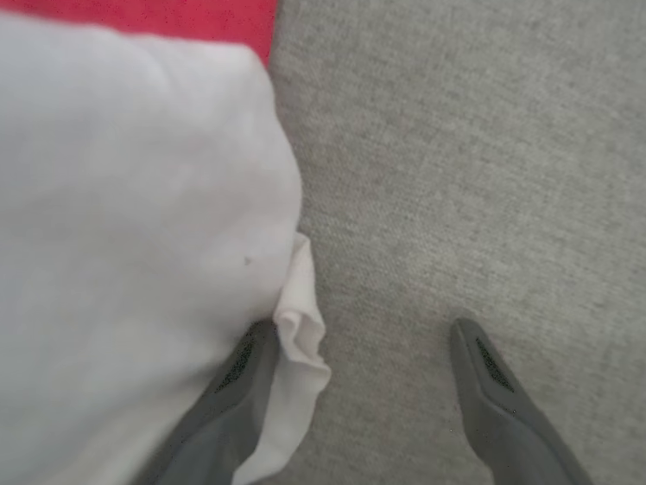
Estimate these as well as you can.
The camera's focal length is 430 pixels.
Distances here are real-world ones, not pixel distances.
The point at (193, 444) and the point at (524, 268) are 81mm apart.
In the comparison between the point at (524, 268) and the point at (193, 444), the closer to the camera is the point at (193, 444).
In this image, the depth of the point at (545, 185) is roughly 104mm.
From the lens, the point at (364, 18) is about 107mm away.
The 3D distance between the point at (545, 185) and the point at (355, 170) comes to 49mm.
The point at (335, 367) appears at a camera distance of 95mm.
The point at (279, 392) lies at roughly 92mm from the camera.
